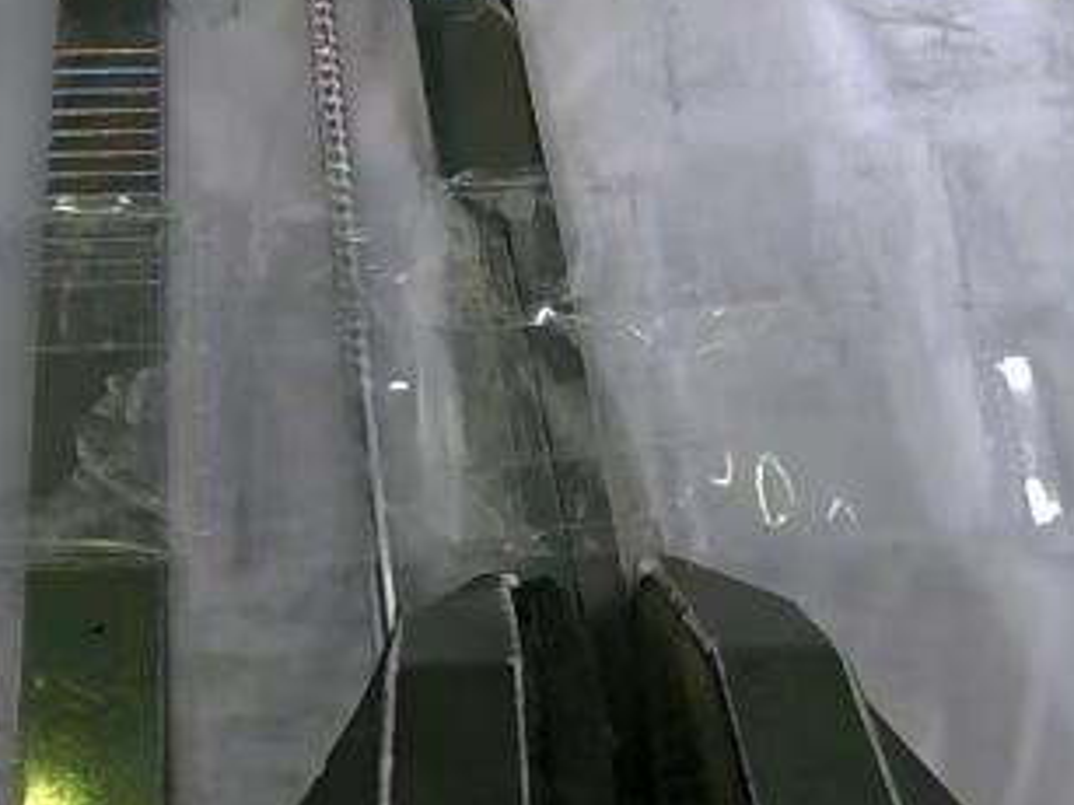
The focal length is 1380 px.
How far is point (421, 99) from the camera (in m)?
0.118
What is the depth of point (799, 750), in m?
0.073
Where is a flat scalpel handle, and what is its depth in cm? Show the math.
Position in the image: (85, 537)
Opposite edges: (36, 395), (162, 395)
Span in pixels = 162 - 36 = 126 px
Real span ≈ 1.0 cm
Depth = focal length · real span / span in pixels = 1380 · 1.0 / 126 = 11.0 cm
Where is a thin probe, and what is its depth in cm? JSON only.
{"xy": [344, 225], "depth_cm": 11.5}
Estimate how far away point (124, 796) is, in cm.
10.1
